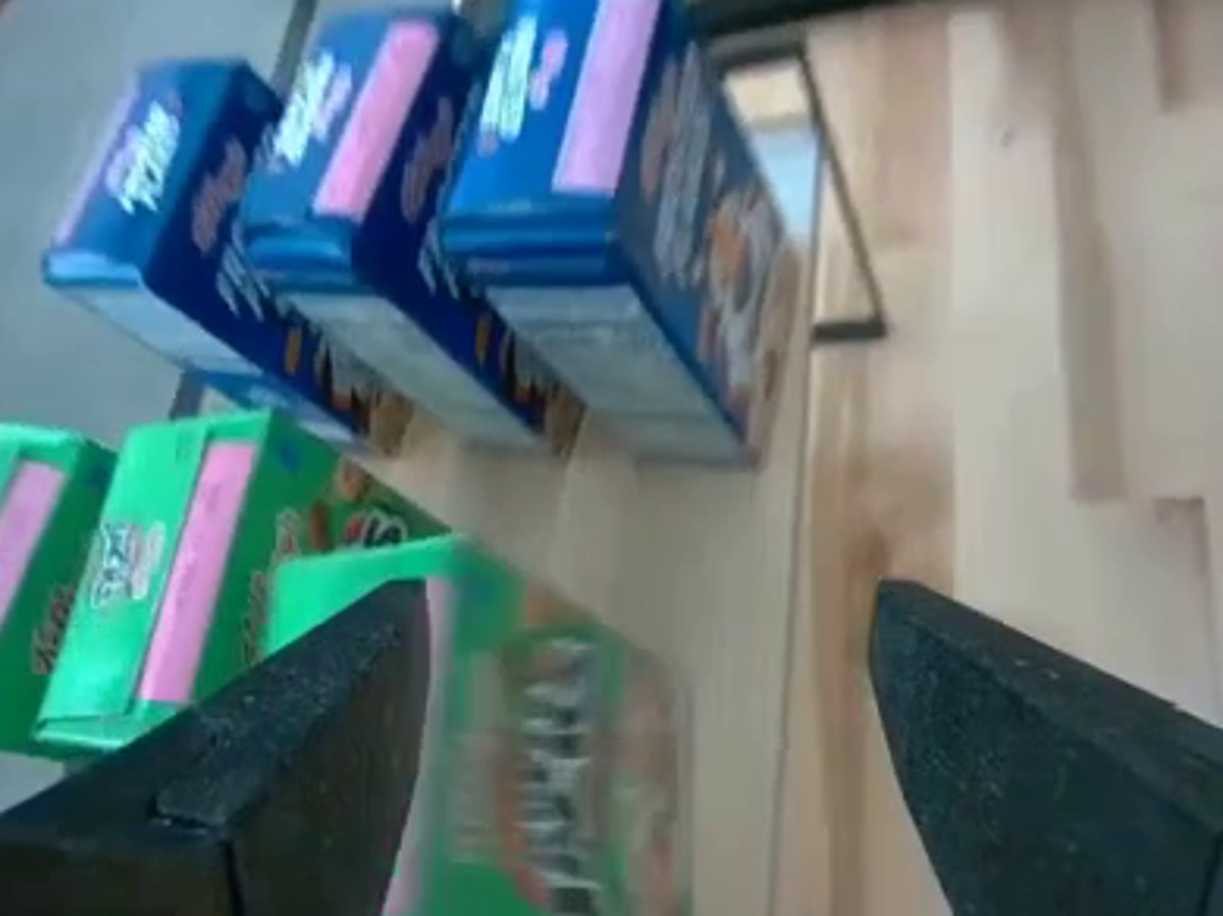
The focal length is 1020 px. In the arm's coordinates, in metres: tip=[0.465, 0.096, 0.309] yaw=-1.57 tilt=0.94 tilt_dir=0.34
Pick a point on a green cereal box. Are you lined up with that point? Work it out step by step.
Green cereal box: at (540, 876)
Going straight down, the gripper lands at: (964, 901)
Offset right in the picture ≈ -0.054 m
Offset up in the picture ≈ -0.014 m, after correcting for the viewing angle (in raw pixels, the point is above the landing spot)
Picture right, in the arm's axes = (cos(yaw), sin(yaw)) = (cos(-1.57), sin(-1.57)) = (0.001, -1.000)
Picture up, in the arm's axes = (-sin(yaw), cos(yaw)) = (1.000, 0.001)
Move = offset right · picture right + offset up · picture up = -0.054 · (0.001, -1.000) + (-0.014) · (1.000, 0.001) = (-0.014, 0.054) m
Target = tip + move = (0.465, 0.096) + (-0.014, 0.054) = (0.451, 0.150) m
Distance to move = √((-0.014)² + 0.054²) = 0.056 m
Lined up (within 0.02 m)? 0.056 ≥ 0.02, so no
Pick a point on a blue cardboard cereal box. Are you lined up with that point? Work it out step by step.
Blue cardboard cereal box: at (145, 258)
Going straight down, the gripper lands at: (964, 901)
Offset right in the picture ≈ -0.146 m
Offset up in the picture ≈ 0.132 m
Picture right, in the arm's axes = (cos(yaw), sin(yaw)) = (cos(-1.57), sin(-1.57)) = (0.001, -1.000)
Picture up, in the arm's axes = (-sin(yaw), cos(yaw)) = (1.000, 0.001)
Move = offset right · picture right + offset up · picture up = -0.146 · (0.001, -1.000) + 0.132 · (1.000, 0.001) = (0.132, 0.146) m
Target = tip + move = (0.465, 0.096) + (0.132, 0.146) = (0.597, 0.242) m
Distance to move = √(0.132² + 0.146²) = 0.197 m
Lined up (within 0.02 m)? 0.197 ≥ 0.02, so no
